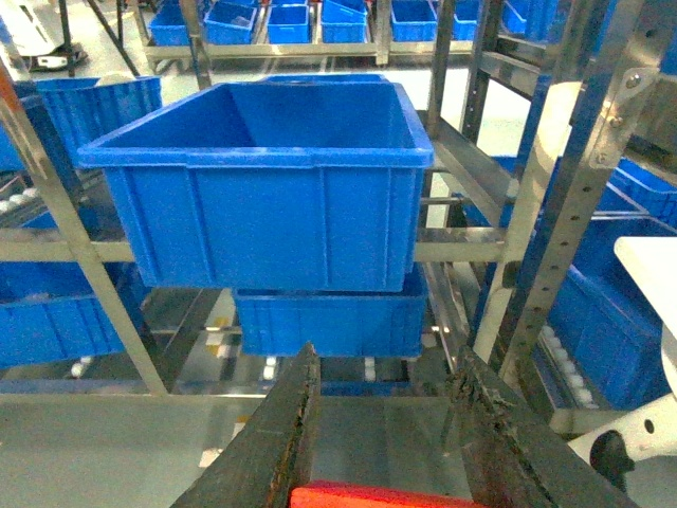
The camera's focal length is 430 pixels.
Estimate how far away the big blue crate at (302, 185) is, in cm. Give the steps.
True size: about 32.3 cm
Edge pixels: (109, 184), (420, 187)
Apparent size = sqrt((420 - 109)^2 + (187 - 184)^2) = 311 px
Depth = focal length * true size / apparent size = 430 * 32.3 / 311 = 44.7 cm
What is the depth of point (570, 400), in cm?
79.7
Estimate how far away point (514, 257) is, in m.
0.650
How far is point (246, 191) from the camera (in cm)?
42.9
